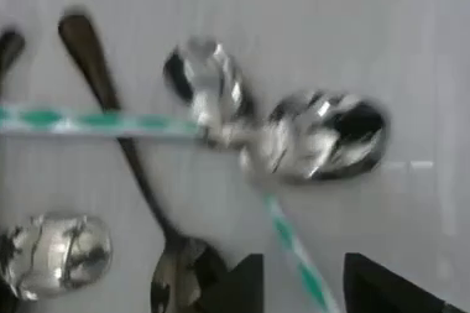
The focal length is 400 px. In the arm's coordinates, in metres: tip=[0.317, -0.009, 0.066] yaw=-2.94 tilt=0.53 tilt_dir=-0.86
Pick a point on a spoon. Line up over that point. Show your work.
Spoon: pixel (192, 266)
Spot straight below the gripper: (330, 257)
Offset right in the image ≈ -0.057 m
Offset up in the image ≈ -0.005 m
Image right, in the arm's axes = (cos(yaw), sin(yaw)) = (cos(-2.94), sin(-2.94)) = (-0.980, -0.200)
Image up, in the arm's axes = (-sin(yaw), cos(yaw)) = (0.200, -0.980)
Move = offset right × image right + offset up × image up = -0.057 × (-0.980, -0.200) + (-0.005) × (0.200, -0.980) = (0.055, 0.016) m
New position = tip + move = (0.317, -0.009) + (0.055, 0.016) = (0.372, 0.007) m
Distance to move = √(0.055² + 0.016²) = 0.057 m
Lined up already (within 0.02 m)? 0.057 ≥ 0.02, so no
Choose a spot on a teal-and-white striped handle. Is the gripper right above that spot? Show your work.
Teal-and-white striped handle: pixel (19, 119)
Spot straight below the gripper: (330, 257)
Offset right in the image ≈ -0.156 m
Offset up in the image ≈ 0.069 m
Image right, in the arm's axes = (cos(yaw), sin(yaw)) = (cos(-2.94), sin(-2.94)) = (-0.980, -0.200)
Image up, in the arm's axes = (-sin(yaw), cos(yaw)) = (0.200, -0.980)
Move = offset right × image right + offset up × image up = -0.156 × (-0.980, -0.200) + 0.069 × (0.200, -0.980) = (0.167, -0.036) m
New position = tip + move = (0.317, -0.009) + (0.167, -0.036) = (0.484, -0.045) m
Distance to move = √(0.167² + (-0.036)²) = 0.171 m
Lined up (within 0.02 m)? 0.171 ≥ 0.02, so no
